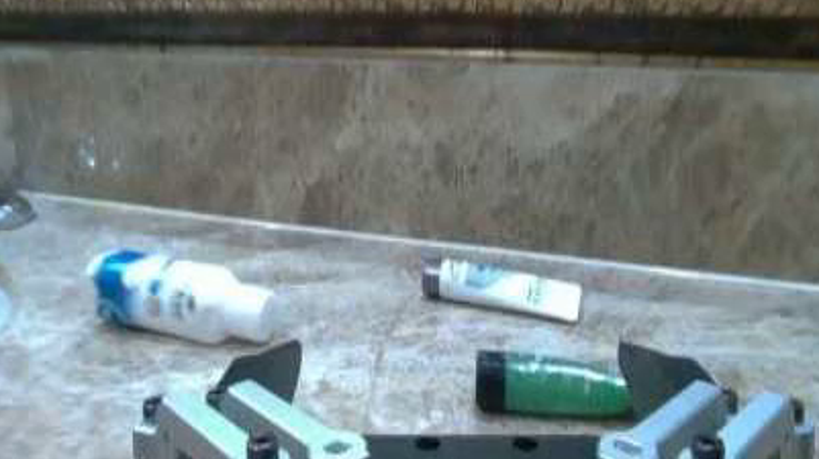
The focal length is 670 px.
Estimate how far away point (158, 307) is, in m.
0.458
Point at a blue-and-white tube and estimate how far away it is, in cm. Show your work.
Pixel: (182, 296)
Edges: (91, 280), (276, 317)
Size in pixels = √((276 - 91)² + (317 - 280)²) = 189 px
Physical size ≈ 13.7 cm
Depth = focal length · physical size / size in pixels = 670 · 13.7 / 189 = 48.6 cm
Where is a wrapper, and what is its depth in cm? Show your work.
Pixel: (503, 288)
Edges: (422, 274), (581, 303)
Size in pixels = √((581 - 422)² + (303 - 274)²) = 162 px
Physical size ≈ 11.6 cm
Depth = focal length · physical size / size in pixels = 670 · 11.6 / 162 = 48.0 cm
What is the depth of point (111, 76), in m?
0.690
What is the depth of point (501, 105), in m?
0.549
